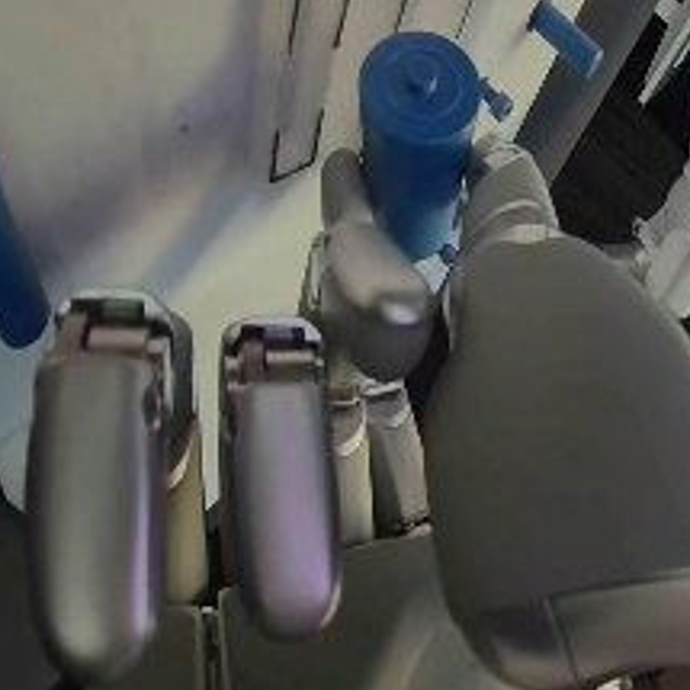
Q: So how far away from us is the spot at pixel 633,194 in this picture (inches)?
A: 60.6
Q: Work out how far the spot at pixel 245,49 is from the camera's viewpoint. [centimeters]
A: 10.5
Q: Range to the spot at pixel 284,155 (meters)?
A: 0.131
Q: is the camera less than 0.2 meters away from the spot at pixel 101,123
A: yes
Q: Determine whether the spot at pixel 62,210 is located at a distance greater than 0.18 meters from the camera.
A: no
